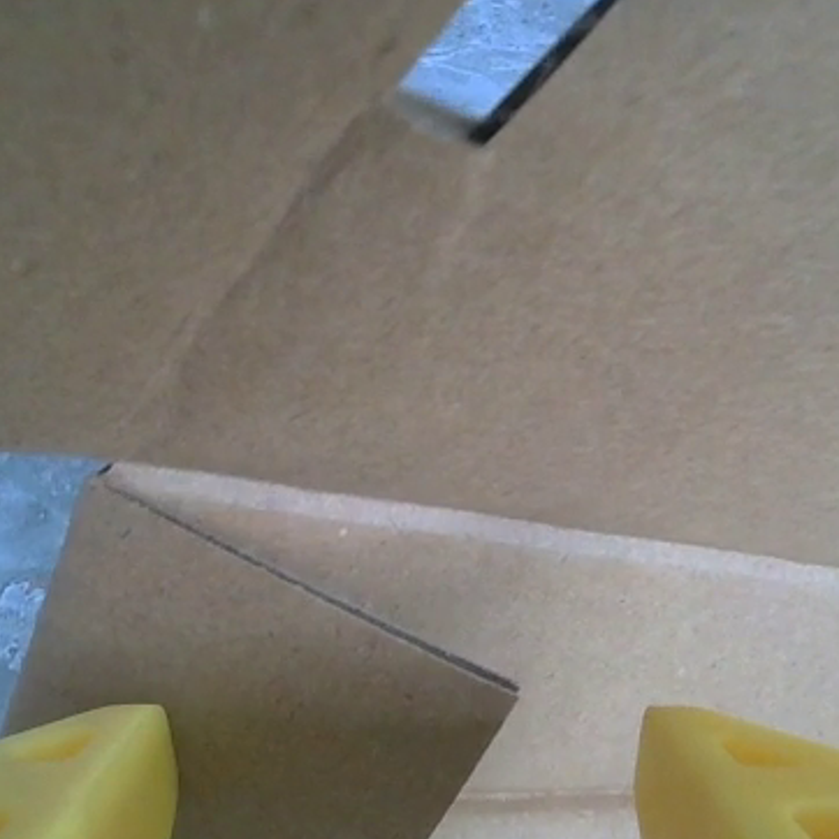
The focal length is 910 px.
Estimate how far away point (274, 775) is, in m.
0.093
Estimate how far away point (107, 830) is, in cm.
7.4
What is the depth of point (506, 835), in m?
0.140
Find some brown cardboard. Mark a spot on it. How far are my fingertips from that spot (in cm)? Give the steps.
Where the fingertips would meet: pixel (404, 758), depth: about 9.3 cm
Brown cardboard: pixel (330, 738), depth: about 9.1 cm
Ahead = object depth - fingertip depth = 9.1 - 9.3 = -0.2 cm
Right of the fingertips: about -0.7 cm
Down from the fingertips: about -0.3 cm
Distance = sqrt(ahead^2 + right^2 + down^2) = sqrt((-0.2)^2 + (-0.7)^2 + (-0.3)^2) = 0.8 cm
